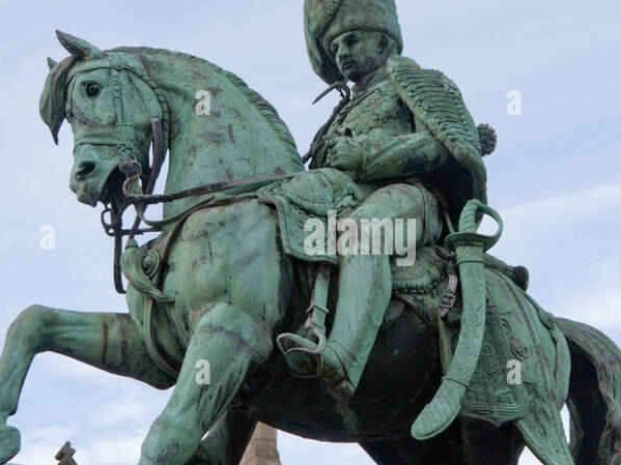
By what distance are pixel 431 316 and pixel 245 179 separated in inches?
45.5

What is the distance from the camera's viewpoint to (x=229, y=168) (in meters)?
8.62

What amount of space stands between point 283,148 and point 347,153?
34cm

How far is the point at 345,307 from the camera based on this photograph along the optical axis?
8148 mm

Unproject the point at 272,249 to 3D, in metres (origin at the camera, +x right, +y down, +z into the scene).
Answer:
(-0.18, 0.08, 8.28)

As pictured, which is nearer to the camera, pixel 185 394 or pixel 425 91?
pixel 185 394

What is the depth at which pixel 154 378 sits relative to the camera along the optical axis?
849cm

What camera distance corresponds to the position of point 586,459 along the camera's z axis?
373 inches

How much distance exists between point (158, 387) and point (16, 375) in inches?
33.2

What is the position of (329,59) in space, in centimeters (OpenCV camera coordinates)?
(11, -98, 977)

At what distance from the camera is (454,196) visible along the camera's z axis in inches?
360

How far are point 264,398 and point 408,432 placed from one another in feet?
2.96

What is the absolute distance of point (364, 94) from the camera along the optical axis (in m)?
9.34

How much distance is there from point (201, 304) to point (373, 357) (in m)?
0.99

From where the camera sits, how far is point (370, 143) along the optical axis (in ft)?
29.4

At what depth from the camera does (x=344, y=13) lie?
9573 millimetres

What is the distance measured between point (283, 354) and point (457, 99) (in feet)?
6.02

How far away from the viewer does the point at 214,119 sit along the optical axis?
883 centimetres

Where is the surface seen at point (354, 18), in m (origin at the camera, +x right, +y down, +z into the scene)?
(0.24, -1.19, 9.56)
